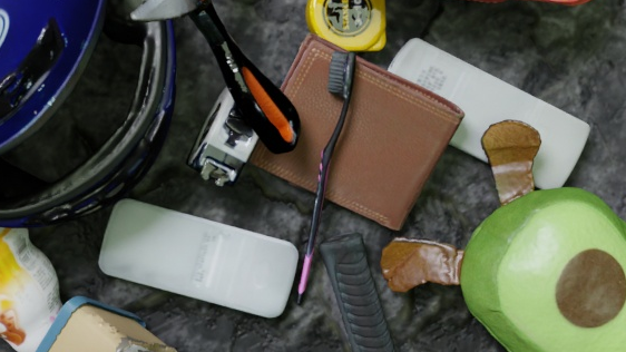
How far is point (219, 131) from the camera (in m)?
0.677
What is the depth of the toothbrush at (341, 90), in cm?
69.8
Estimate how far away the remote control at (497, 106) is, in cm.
73.1
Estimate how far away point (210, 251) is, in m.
0.705
